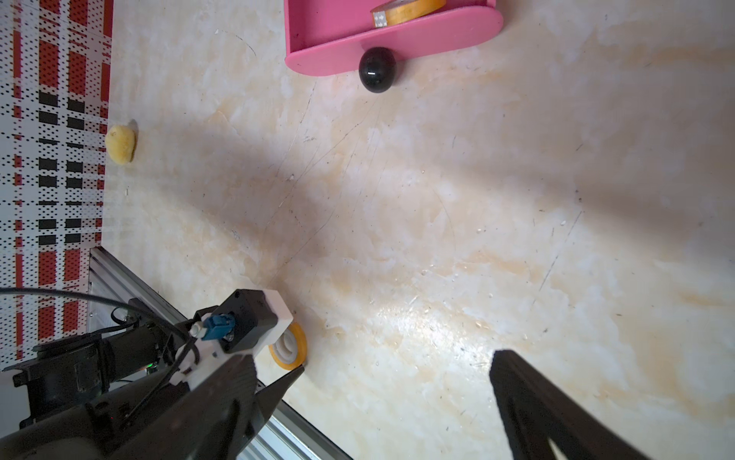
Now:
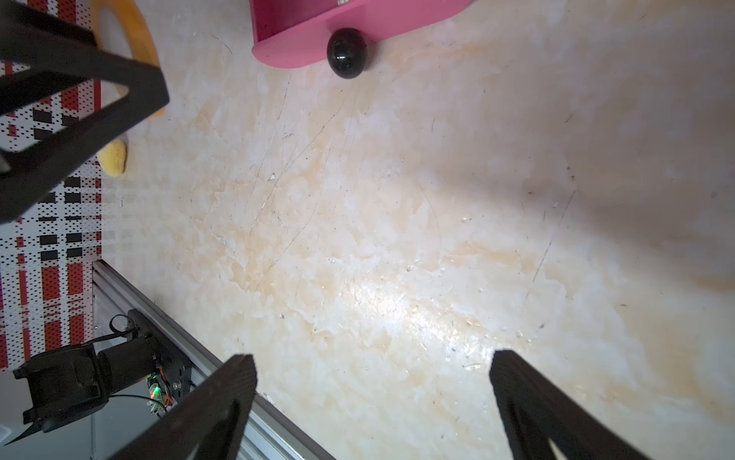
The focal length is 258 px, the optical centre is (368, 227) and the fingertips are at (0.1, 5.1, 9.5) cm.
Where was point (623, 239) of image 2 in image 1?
[622, 257]
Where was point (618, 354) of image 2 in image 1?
[612, 358]
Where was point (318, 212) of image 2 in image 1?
[336, 214]
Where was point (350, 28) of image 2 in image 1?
[383, 47]
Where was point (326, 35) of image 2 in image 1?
[360, 52]
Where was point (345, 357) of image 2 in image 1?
[356, 353]
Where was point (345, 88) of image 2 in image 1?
[370, 100]
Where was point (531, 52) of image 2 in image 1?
[548, 85]
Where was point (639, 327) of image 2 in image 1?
[632, 335]
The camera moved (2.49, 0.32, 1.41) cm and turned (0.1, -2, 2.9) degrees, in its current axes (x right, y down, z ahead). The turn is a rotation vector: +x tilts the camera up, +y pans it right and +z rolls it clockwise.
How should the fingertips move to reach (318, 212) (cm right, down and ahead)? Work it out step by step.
Same point in image 1: (336, 214)
Lens distortion: small
With the camera's turn undone = (336, 214) rotated by (-0.1, 2, -2.9) degrees = (345, 216)
Shift in x = 345 - 318 = 27 px
Pixels from centre = 345 - 368 = -23 px
Depth = (focal length × move right - pixels from centre × move ahead) / shift = (258 × 2.49 - (-23) × 1.41) / 27 = (642.42 - (-32.43)) / 27 = 674.85 / 27 = 25.0 cm
Right of the camera = (x - centre x) × depth / focal length = (318 - 368) × 25.0 / 258 = -4.8 cm
Down from the camera = (y - centre y) × depth / focal length = (212 - 227) × 25.0 / 258 = -1.5 cm
From the fingertips = (right, down, depth) - fingertips = (-4.8, -1.5, 25.0) - (0.1, 5.1, 9.5) = (-4.9, -6.6, 15.5) cm
Between the fingers? no
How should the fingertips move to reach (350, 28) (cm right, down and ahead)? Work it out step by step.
Same point in image 1: (383, 47)
Lens distortion: small
With the camera's turn undone = (383, 47) rotated by (-0.1, 2, -2.9) degrees = (383, 47)
Shift in x = 383 - 350 = 33 px
Pixels from centre = 383 - 368 = 15 px
Depth = (focal length × move right - pixels from centre × move ahead) / shift = (258 × 2.49 - 15 × 1.41) / 33 = (642.42 - 21.15) / 33 = 621.27 / 33 = 18.8 cm
Right of the camera ≈ -1.3 cm
Down from the camera ≈ -13.5 cm
From the fingertips = (right, down, depth) - fingertips = (-1.3, -13.5, 18.8) - (0.1, 5.1, 9.5) = (-1.4, -18.6, 9.3) cm
Between the fingers? no
